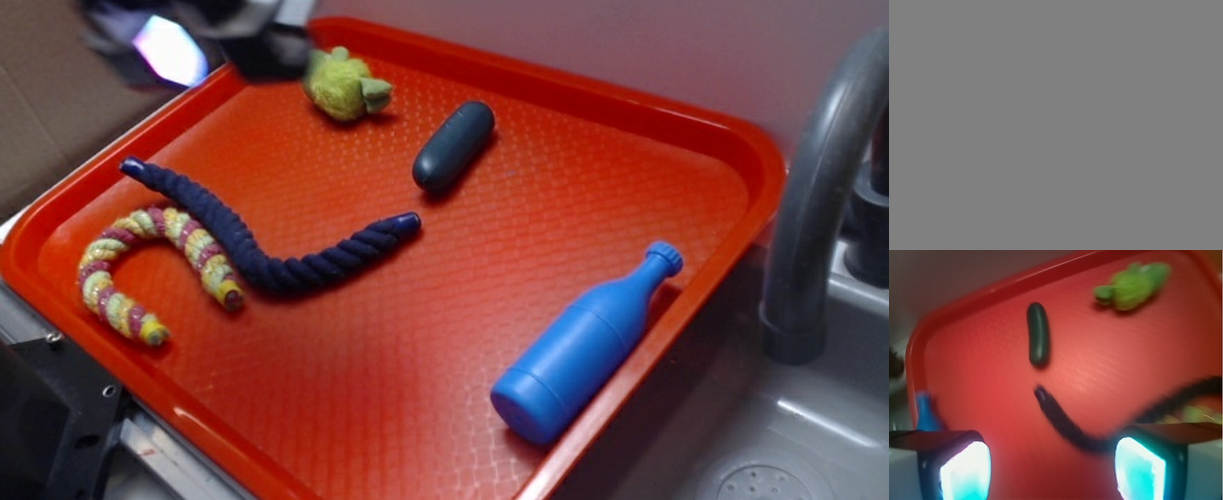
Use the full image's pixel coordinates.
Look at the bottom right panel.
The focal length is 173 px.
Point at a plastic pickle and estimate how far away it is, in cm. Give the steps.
Position in the image: (1037, 333)
Opposite edges: (1037, 302), (1040, 367)
Span in pixels = sqrt((1040 - 1037)^2 + (367 - 302)^2) = 65 px
Real span ≈ 7.8 cm
Depth = focal length * real span / span in pixels = 173 * 7.8 / 65 = 20.8 cm
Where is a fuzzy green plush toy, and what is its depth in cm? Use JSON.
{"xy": [1131, 283], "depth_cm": 16.9}
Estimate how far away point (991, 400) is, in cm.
20.1
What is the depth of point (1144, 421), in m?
0.17
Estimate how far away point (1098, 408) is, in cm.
18.2
